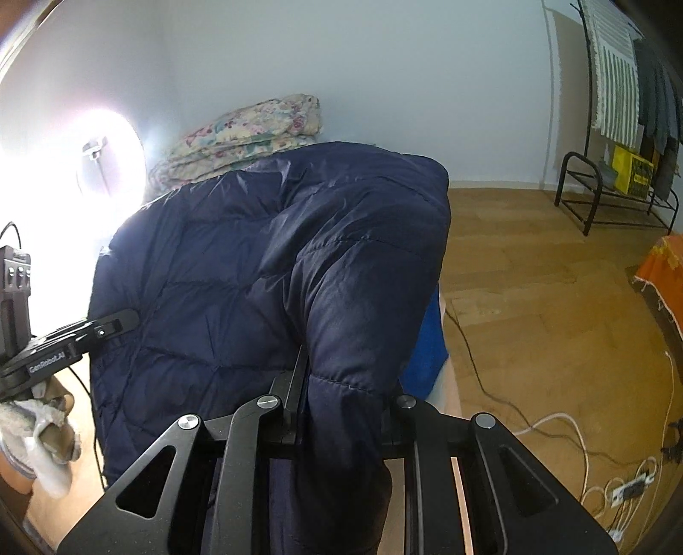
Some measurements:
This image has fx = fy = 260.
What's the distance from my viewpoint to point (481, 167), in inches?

Approximately 49.9in.

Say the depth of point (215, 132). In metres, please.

Approximately 0.701m.

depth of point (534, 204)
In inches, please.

Approximately 43.7in.

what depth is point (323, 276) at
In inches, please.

Approximately 4.6in.

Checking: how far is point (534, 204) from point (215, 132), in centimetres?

Approximately 157.0cm.

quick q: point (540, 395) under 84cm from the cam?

Yes.

